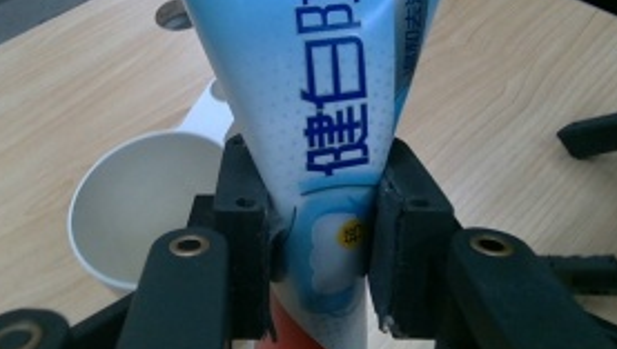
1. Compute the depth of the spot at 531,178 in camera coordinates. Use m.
0.318
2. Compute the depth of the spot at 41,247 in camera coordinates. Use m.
0.291
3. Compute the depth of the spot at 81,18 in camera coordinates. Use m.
0.423
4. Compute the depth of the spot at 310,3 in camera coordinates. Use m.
0.072
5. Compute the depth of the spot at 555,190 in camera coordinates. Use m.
0.313
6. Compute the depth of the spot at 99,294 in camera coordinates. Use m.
0.274
